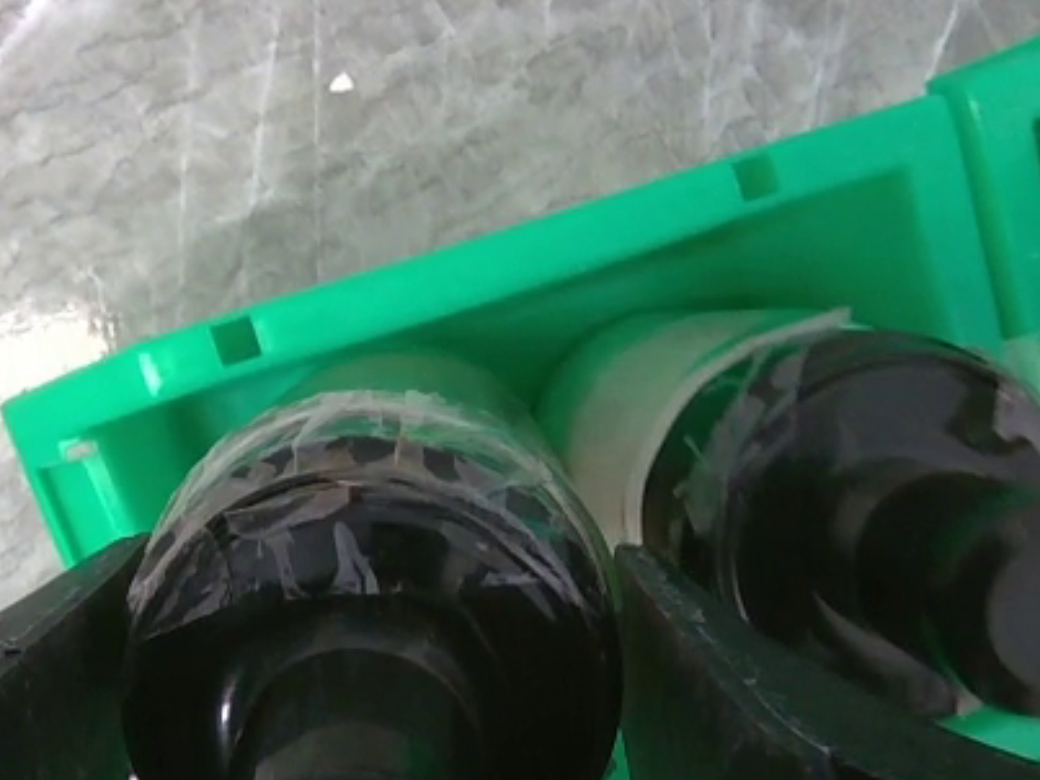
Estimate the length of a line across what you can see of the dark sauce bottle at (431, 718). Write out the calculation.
True size ≈ 5.7 cm
Edge pixels: (122, 718), (618, 718)
Apparent size = 618 - 122 = 496 px
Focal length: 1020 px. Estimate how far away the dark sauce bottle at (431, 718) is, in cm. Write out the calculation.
Depth = focal length * true size / apparent size = 1020 * 5.7 / 496 = 11.7 cm
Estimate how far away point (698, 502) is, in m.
0.139
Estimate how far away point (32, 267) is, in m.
0.235
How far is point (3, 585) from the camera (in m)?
0.244
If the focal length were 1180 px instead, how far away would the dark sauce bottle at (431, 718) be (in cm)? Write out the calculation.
Depth = focal length * true size / apparent size = 1180 * 5.7 / 496 = 13.6 cm
